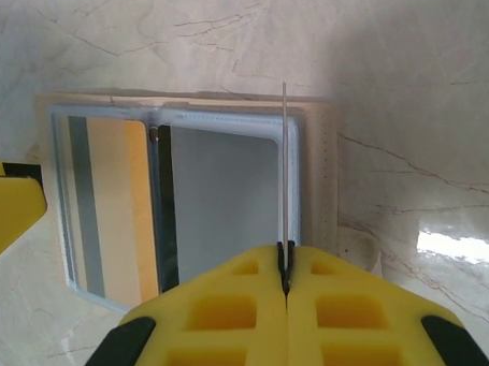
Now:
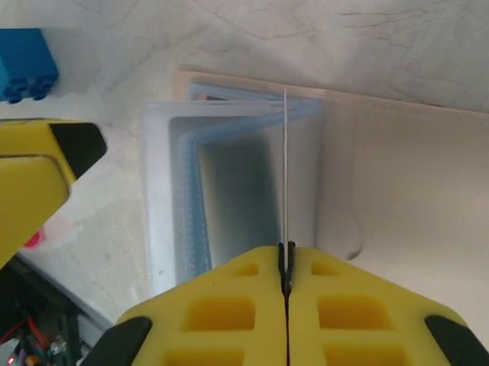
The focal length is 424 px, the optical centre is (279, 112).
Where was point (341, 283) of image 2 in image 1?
on the gripper
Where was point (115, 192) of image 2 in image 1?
out of view
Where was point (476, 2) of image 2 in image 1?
[277, 5]
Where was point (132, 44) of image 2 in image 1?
[3, 71]
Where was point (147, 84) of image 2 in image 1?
[20, 109]
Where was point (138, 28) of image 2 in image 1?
[6, 54]
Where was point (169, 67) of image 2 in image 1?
[37, 90]
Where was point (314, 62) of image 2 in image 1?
[159, 72]
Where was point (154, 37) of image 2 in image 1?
[22, 61]
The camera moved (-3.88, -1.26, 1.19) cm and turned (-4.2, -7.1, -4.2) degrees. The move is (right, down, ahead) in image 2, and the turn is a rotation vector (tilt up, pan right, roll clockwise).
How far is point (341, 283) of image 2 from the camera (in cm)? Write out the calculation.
Same point in image 1: it moves with the camera, so can't triangulate
Depth by eye ≈ 7.3 cm
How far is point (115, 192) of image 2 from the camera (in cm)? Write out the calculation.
Same point in image 1: out of view, so can't triangulate
Depth by eye ≈ 27.0 cm
